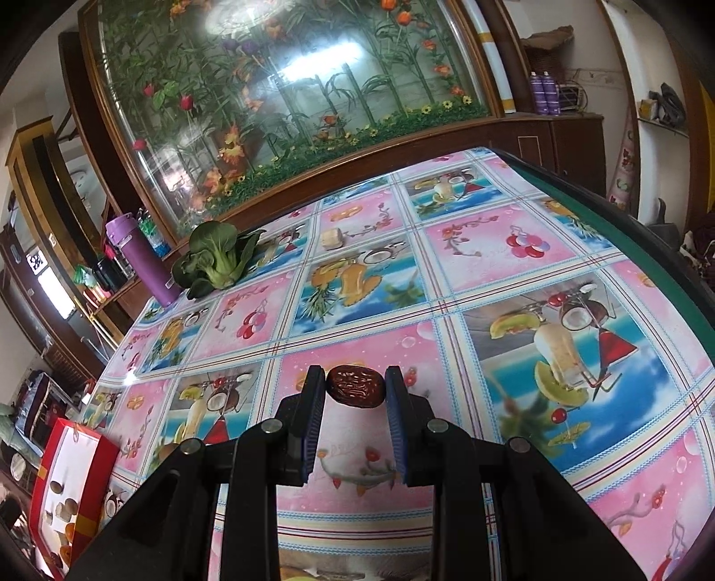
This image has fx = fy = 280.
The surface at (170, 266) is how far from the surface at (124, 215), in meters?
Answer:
1.081 m
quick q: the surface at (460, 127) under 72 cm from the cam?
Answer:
No
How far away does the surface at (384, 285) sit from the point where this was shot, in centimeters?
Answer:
24.8 cm
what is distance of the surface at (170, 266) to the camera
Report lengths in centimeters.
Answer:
128.4 cm
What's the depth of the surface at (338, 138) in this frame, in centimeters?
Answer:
108.5 cm
